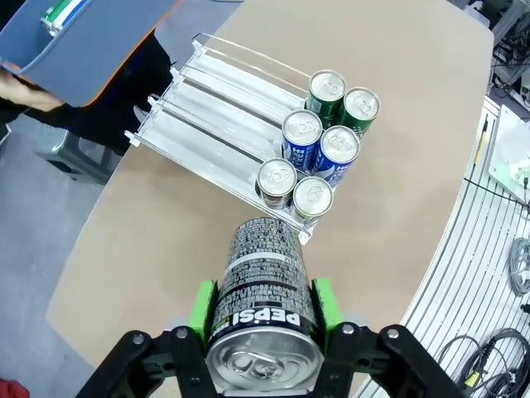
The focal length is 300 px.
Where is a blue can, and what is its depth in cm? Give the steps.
Location: (339, 148)
Opposite edges: (320, 144), (351, 164)
Span in pixels = √((351 - 320)² + (164 - 144)²) = 37 px
True span ≈ 4.6 cm
Depth = focal length · true span / span in pixels = 300 · 4.6 / 37 = 37.3 cm
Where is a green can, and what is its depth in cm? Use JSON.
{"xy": [361, 105], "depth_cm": 37.6}
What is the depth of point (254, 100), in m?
0.530
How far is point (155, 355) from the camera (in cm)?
9.3
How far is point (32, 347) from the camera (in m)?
1.280
